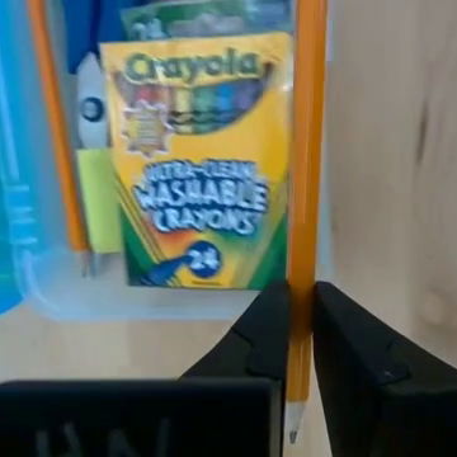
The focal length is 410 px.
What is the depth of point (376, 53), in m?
0.172
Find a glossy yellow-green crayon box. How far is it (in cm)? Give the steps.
Position in the image: (199, 89)
Endpoints: (196, 39), (212, 287)
Size in pixels = sqrt((212 - 196)^2 + (287 - 39)^2) = 249 px
Physical size: about 9.4 cm
Depth = focal length * physical size / size in pixels = 410 * 9.4 / 249 = 15.5 cm
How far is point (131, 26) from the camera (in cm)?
17.2
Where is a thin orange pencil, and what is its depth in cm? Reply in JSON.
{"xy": [306, 189], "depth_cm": 10.3}
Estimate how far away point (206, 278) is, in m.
0.167
